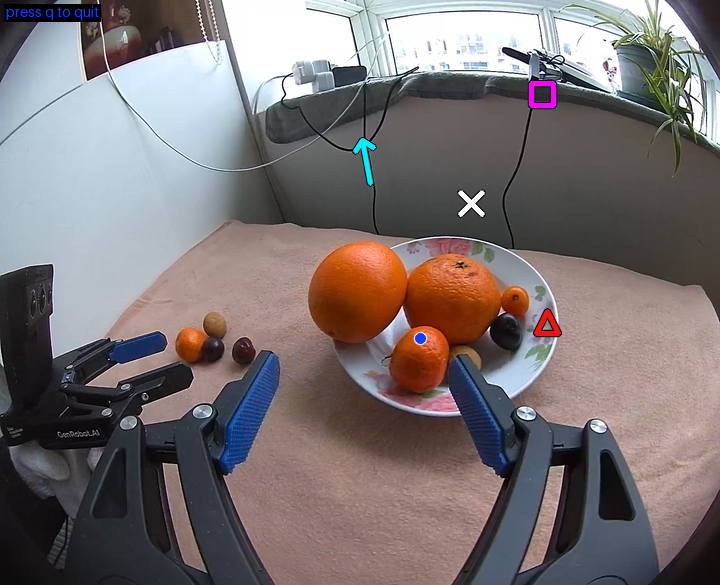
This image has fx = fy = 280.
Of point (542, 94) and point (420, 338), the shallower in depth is point (420, 338).
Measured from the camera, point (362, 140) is 41.6 centimeters away.
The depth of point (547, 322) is 16.9 centimeters.
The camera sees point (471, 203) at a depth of 40.0 centimeters.
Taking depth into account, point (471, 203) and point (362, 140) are 20.2 centimeters apart.
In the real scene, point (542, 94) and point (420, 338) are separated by 35.9 centimeters, point to point.
